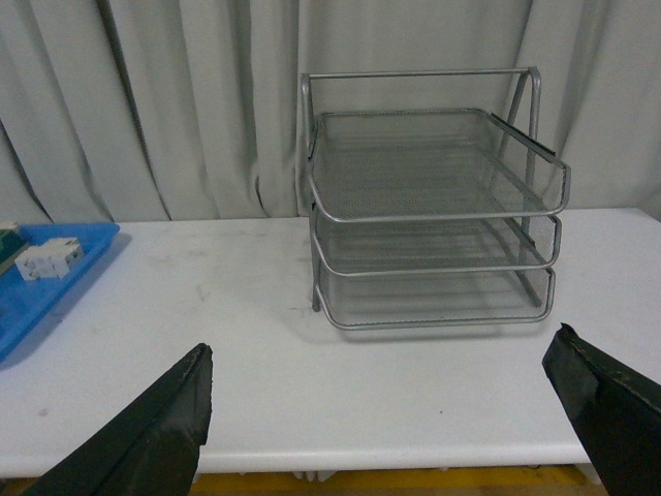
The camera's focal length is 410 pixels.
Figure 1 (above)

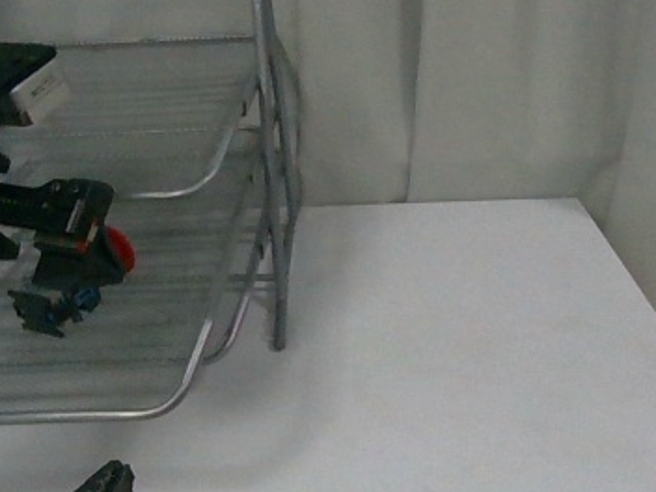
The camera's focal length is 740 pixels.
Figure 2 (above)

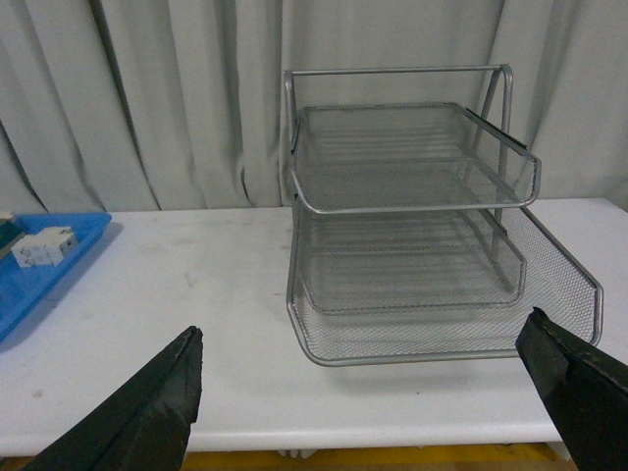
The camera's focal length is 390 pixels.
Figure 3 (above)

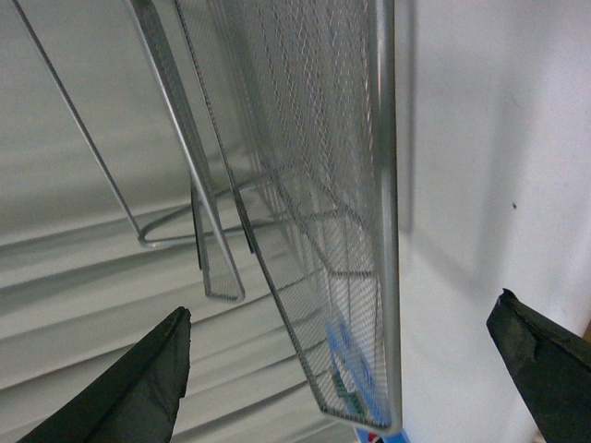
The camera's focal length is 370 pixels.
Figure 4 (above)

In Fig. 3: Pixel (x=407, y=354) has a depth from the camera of 0.32 m.
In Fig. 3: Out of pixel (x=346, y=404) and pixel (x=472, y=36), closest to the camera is pixel (x=346, y=404).
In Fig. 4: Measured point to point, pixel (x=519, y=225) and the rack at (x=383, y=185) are 0.11 m apart.
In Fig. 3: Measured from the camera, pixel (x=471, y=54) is 0.65 m away.
